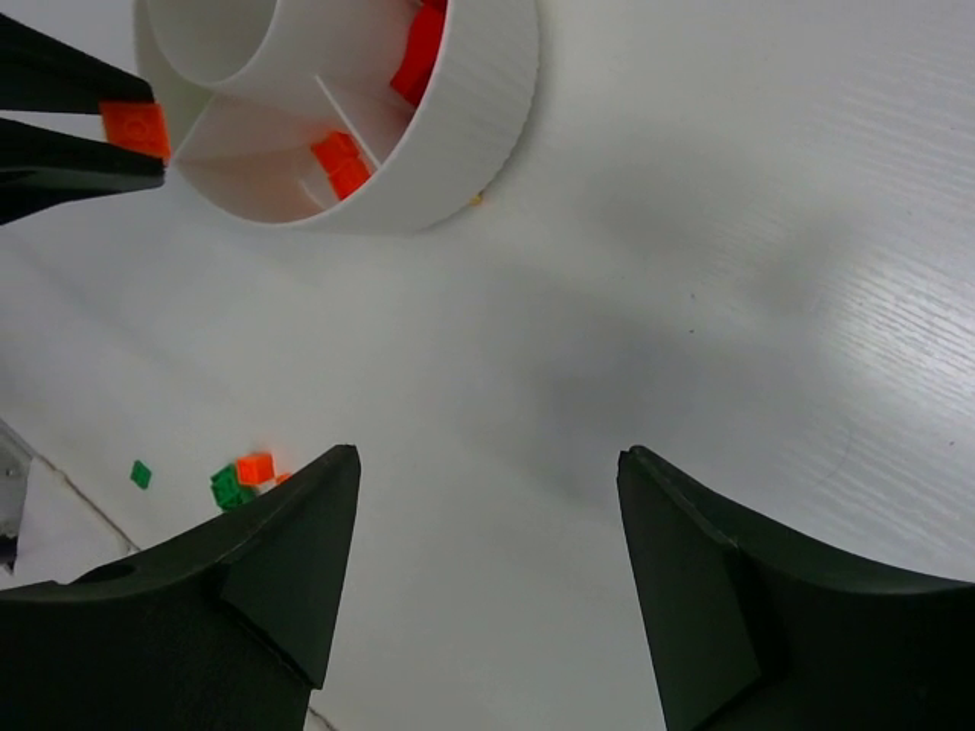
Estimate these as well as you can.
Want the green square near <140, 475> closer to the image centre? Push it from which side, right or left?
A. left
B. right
A.
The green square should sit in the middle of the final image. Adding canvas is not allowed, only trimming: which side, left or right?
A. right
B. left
A.
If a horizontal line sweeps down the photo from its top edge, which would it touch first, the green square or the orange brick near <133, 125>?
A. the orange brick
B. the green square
A.
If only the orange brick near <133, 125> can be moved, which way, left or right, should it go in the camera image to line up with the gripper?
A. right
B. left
A.
